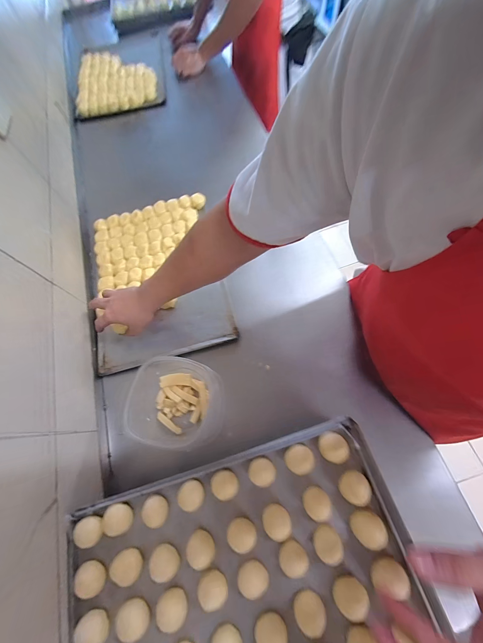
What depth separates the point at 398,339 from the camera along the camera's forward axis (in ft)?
1.10

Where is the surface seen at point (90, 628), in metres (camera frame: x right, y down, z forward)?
(-0.195, 0.398, 0.325)

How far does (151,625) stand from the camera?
0.32 metres

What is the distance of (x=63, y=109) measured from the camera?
0.90 m

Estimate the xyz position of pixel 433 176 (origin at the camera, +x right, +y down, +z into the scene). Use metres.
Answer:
(0.122, -0.093, 0.160)

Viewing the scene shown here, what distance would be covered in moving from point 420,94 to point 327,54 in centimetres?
7.2

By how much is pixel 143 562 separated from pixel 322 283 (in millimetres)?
602

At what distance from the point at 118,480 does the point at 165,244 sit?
1.786ft

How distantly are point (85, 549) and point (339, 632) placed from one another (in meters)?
0.35

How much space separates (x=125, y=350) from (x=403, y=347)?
21.62 inches

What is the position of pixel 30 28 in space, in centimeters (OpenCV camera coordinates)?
(-71.6, -99.6, 85.2)

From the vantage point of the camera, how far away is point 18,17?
2.660 feet

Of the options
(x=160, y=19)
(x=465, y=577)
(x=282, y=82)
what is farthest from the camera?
(x=160, y=19)

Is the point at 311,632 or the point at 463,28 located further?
the point at 311,632

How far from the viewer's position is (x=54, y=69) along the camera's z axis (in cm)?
93.0

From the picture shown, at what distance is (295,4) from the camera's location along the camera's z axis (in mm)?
893

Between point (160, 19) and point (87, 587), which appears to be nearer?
point (87, 587)

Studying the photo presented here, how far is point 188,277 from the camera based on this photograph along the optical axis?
404mm

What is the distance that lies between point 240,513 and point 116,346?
43.1 centimetres

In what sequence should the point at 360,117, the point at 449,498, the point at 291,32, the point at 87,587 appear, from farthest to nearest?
the point at 291,32 > the point at 449,498 > the point at 87,587 > the point at 360,117

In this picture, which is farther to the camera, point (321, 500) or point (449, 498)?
point (449, 498)

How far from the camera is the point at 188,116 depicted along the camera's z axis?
964 millimetres

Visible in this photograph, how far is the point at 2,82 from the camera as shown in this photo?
2.008ft
